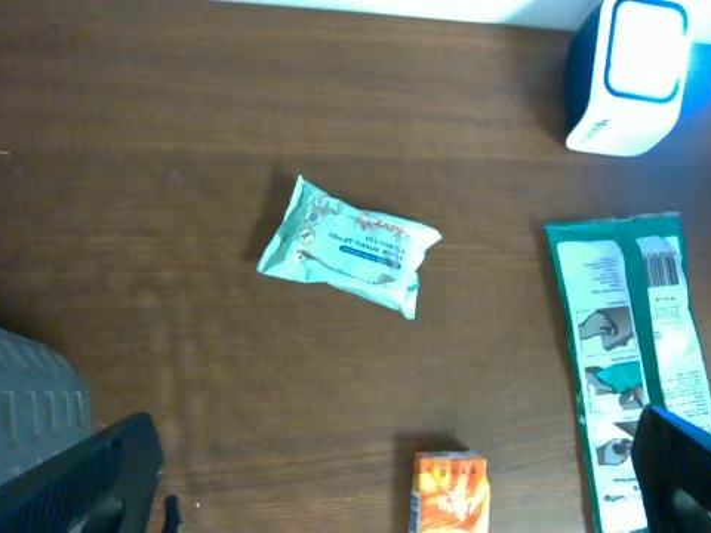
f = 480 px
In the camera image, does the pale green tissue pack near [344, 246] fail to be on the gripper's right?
yes
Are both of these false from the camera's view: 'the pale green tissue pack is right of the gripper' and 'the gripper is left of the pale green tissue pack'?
yes
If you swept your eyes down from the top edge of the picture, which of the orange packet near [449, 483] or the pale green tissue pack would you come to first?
the pale green tissue pack
